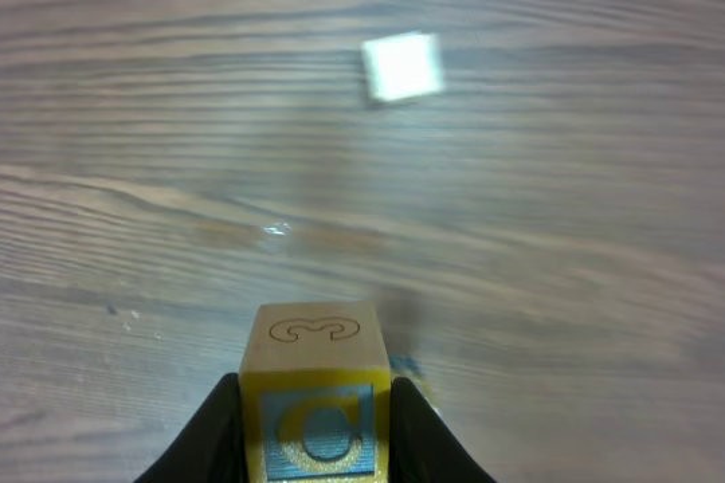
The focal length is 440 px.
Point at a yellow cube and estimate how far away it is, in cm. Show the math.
Location: (316, 361)
Edge pixels: (240, 392), (388, 392)
Span in the image = 388 - 240 = 148 px
Physical span ≈ 2.8 cm
Distance from the camera = focal length * physical span / span in the image = 440 * 2.8 / 148 = 8.3 cm
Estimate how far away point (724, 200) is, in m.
0.260
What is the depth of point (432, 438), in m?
0.065
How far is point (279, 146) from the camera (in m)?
0.258
